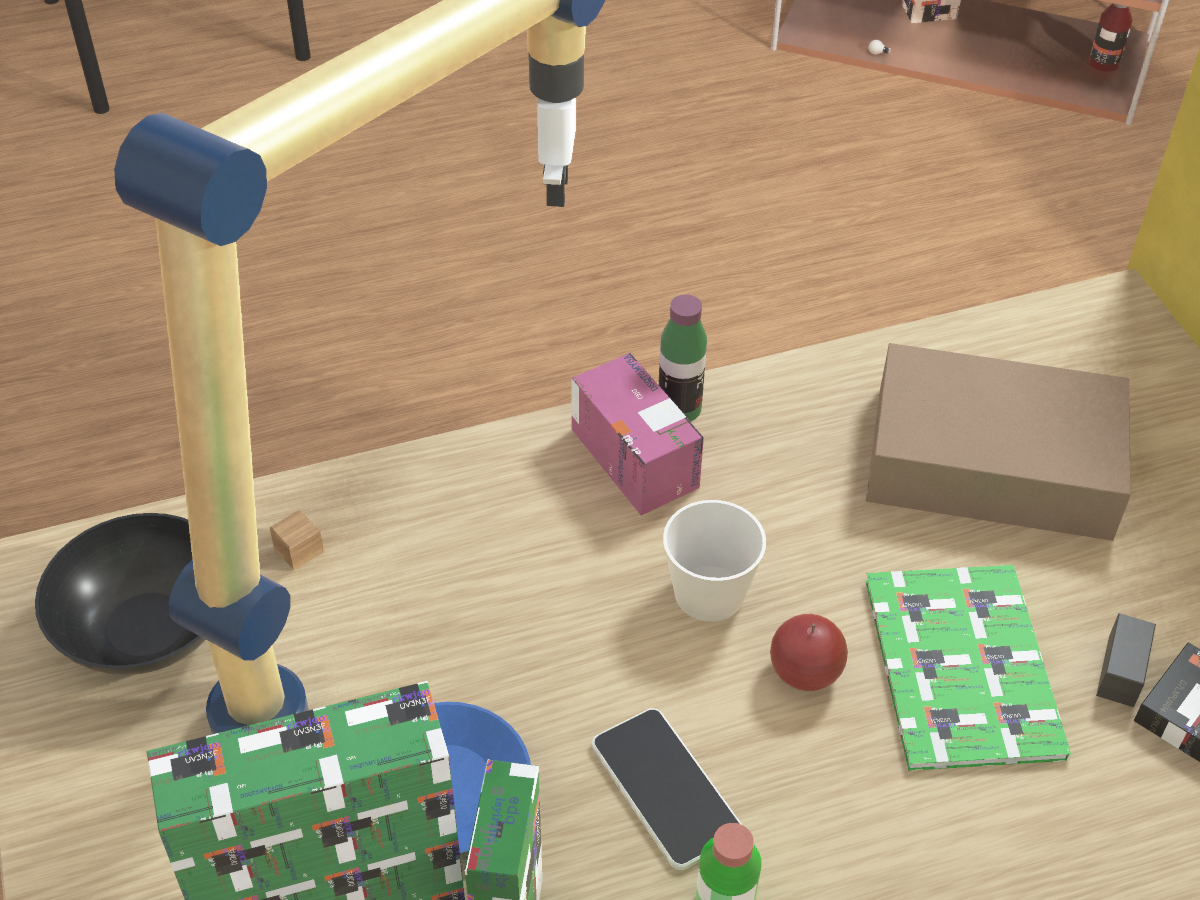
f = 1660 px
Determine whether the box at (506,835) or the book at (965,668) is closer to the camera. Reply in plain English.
Comparing the box at (506,835) with the book at (965,668), the nearer to the camera is the box.
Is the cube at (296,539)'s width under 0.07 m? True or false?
true
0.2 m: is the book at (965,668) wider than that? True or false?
false
